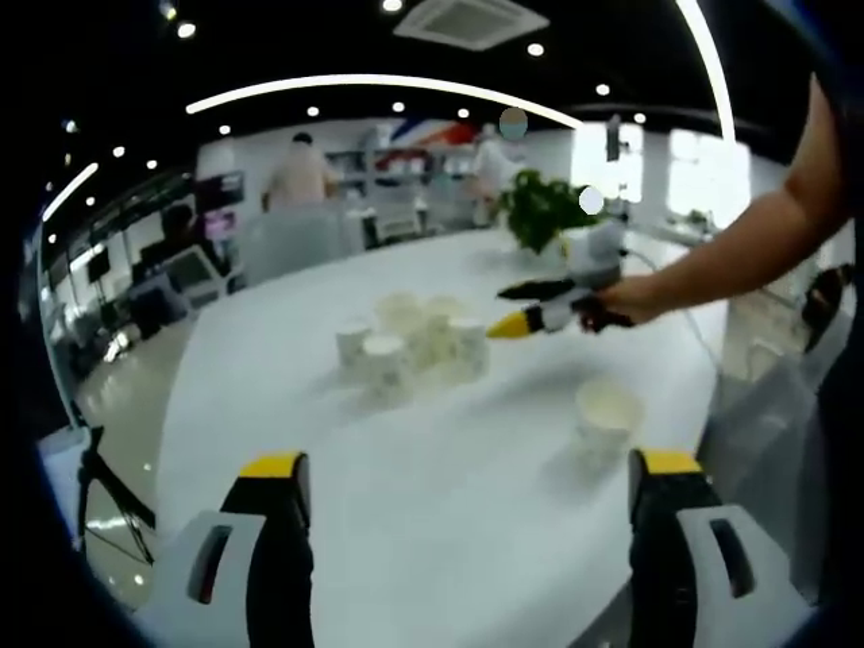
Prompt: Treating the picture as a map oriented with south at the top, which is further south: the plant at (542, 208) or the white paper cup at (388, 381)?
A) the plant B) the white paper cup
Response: A

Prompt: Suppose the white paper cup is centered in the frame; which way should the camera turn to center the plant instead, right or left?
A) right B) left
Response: A

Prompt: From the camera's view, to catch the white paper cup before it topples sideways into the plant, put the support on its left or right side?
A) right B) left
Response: A

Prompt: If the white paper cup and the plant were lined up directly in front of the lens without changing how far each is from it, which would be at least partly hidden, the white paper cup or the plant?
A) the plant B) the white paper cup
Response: A

